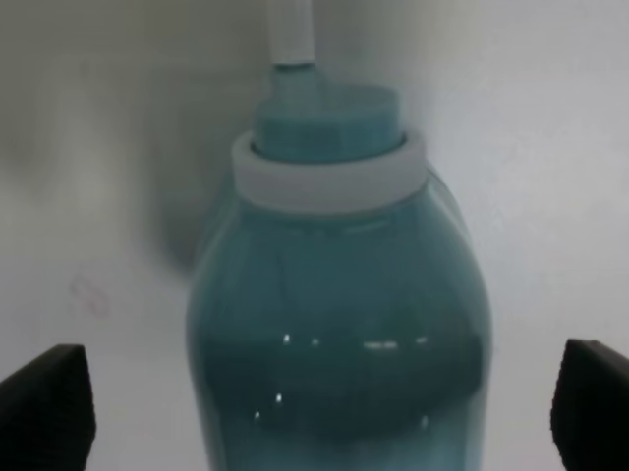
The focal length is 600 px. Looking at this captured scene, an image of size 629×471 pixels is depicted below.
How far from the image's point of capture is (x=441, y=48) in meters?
0.153

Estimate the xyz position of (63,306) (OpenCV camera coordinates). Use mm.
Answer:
(-77, 21, 184)

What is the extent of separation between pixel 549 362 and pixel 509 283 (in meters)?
0.034

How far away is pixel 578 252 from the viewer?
17.8cm

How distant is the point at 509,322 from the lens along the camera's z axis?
188mm

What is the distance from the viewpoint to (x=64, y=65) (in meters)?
0.154

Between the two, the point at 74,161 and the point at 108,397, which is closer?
the point at 74,161

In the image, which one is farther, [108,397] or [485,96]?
[108,397]

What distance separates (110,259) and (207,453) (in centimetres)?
7.5

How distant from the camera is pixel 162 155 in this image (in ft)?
0.538

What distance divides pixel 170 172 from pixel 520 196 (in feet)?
0.323

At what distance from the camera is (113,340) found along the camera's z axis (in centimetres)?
18.9

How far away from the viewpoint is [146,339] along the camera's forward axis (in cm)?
18.9

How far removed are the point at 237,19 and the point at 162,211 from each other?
0.057 m

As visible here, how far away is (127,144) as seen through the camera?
0.534 feet

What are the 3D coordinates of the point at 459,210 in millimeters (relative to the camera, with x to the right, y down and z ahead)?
(41, -7, 172)

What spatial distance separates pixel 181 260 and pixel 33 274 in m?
0.044

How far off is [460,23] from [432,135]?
29mm

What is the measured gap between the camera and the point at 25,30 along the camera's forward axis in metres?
0.150

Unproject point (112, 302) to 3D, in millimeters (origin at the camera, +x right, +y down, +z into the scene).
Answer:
(-62, 20, 184)

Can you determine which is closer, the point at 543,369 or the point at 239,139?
the point at 239,139
